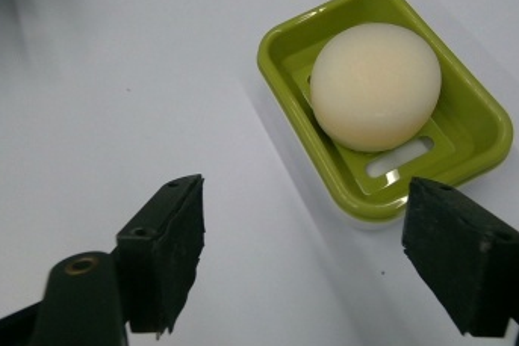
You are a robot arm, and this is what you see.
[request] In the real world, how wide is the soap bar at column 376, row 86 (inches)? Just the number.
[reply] 2.6
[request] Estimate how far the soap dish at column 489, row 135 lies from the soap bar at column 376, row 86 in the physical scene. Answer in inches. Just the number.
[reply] 2.5
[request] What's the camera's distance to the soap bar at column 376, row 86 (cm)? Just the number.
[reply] 16.2
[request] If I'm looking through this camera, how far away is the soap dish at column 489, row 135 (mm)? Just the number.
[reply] 164
